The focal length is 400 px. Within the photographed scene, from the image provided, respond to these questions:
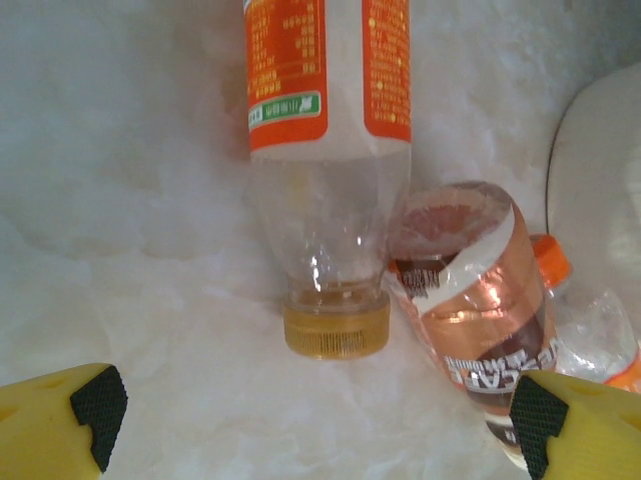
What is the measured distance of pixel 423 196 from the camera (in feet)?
0.614

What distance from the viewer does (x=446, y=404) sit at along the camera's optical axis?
21.2 cm

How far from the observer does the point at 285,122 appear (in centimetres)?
12.1

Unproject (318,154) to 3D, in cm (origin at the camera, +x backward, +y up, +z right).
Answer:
(-12.2, 2.7, 0.2)

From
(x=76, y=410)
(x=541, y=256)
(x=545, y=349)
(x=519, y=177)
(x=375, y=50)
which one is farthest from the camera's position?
(x=519, y=177)

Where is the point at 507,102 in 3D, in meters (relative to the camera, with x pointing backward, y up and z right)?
(-0.245, 0.088, 0.121)

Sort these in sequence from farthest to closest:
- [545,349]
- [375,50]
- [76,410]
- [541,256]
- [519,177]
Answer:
[519,177], [541,256], [545,349], [375,50], [76,410]

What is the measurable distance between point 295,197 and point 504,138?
17.2 centimetres

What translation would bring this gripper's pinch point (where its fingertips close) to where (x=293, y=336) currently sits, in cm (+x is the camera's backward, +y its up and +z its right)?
(-4.9, 0.0, -0.8)

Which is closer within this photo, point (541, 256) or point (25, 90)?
point (25, 90)

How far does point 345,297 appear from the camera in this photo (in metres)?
0.140

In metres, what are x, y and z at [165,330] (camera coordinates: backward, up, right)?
(-0.144, -0.032, -0.054)

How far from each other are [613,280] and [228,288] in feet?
0.672

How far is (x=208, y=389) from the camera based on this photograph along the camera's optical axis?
15.1 cm

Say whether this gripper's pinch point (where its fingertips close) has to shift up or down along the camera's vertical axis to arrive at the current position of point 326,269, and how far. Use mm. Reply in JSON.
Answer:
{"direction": "up", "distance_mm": 25}

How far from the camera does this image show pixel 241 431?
0.514ft

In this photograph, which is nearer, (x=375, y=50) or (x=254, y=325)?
(x=375, y=50)

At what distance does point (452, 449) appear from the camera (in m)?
0.213

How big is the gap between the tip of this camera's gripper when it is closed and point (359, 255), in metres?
0.058

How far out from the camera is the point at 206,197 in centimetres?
15.3

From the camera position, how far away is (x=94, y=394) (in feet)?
0.270

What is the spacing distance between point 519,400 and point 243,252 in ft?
0.352

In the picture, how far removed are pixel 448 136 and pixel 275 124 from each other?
0.130 metres

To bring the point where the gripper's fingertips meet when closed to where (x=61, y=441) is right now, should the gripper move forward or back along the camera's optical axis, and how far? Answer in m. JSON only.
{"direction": "back", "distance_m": 0.022}

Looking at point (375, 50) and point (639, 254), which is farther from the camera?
point (639, 254)

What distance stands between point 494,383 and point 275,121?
13.6cm

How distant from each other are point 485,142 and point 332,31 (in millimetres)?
154
